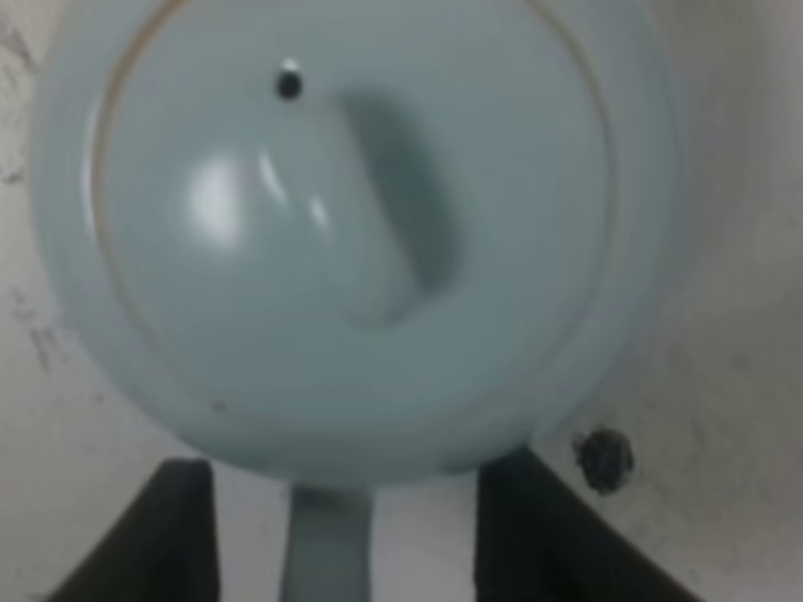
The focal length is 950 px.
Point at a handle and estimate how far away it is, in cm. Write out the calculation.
Pixel: (319, 162)
Endpoints: (293, 104), (389, 324)
Apparent size = √((389 − 293)² + (324 − 104)²) = 240 px
True size ≈ 2.1 cm
Depth = focal length × true size ÷ apparent size = 950 × 2.1 ÷ 240 = 8.3 cm
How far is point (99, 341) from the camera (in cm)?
9.7
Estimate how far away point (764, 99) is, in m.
0.153
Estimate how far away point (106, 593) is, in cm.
8.6
